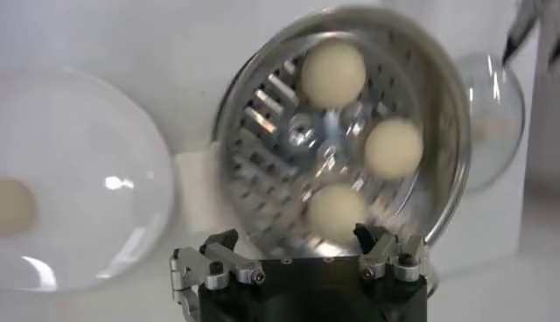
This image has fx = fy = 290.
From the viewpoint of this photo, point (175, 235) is nineteen inches away.
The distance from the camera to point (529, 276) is twenty-five inches.
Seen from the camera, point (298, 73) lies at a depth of thirteen inches.
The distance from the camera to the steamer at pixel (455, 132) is thirteen inches.
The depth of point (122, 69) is sixteen inches.
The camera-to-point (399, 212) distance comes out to sixteen inches.
